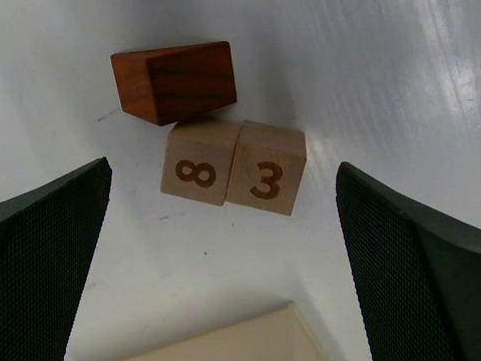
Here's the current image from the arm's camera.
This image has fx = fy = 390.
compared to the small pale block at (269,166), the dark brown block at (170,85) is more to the left in this shot.
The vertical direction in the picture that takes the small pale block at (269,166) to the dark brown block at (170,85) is up.
